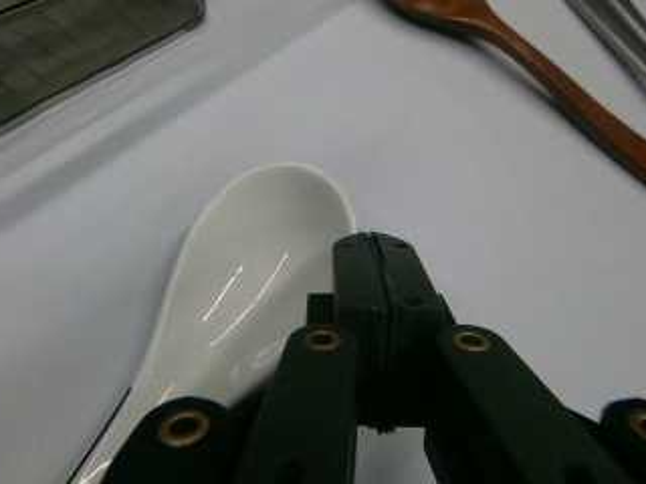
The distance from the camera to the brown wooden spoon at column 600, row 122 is 16 cm.
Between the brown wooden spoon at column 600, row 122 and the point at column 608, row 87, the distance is 4 cm.
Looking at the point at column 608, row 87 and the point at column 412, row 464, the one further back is the point at column 608, row 87.
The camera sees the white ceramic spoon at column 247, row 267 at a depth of 11 cm.
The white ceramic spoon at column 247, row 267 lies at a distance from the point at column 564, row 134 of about 13 cm.
